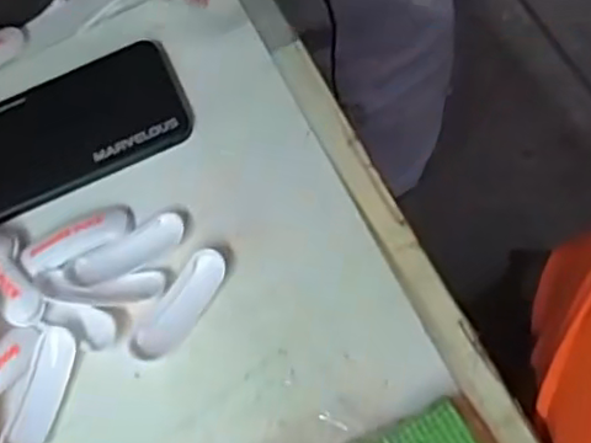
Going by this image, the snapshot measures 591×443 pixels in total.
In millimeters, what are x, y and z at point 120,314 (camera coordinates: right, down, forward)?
(-101, 54, 429)

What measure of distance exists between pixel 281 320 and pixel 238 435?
0.213 feet

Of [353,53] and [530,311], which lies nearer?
[530,311]

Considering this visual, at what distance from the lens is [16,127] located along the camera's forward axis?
45.9 centimetres

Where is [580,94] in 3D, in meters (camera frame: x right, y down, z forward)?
(0.471, -0.211, 1.215)

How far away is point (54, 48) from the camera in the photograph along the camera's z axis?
1.603 feet

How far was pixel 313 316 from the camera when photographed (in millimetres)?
410

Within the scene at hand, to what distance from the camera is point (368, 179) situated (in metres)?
0.436

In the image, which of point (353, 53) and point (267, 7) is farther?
point (353, 53)

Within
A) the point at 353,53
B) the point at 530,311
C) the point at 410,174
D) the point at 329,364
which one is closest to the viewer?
the point at 329,364

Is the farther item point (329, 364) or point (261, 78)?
point (261, 78)

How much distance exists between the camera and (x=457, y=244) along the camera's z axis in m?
1.145

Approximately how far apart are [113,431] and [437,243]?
0.806 meters

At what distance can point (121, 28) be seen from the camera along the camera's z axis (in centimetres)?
48.7

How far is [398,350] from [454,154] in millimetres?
848

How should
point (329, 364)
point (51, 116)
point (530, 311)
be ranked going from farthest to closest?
point (530, 311), point (51, 116), point (329, 364)

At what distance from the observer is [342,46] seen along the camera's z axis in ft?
2.914

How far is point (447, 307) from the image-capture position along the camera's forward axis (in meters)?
0.407

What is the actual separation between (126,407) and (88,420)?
2.2 cm

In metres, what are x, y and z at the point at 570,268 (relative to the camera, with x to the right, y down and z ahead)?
(0.174, 0.030, 0.465)

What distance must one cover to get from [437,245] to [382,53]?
352 millimetres

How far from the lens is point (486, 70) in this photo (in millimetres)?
1206

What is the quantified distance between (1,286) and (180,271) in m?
0.099
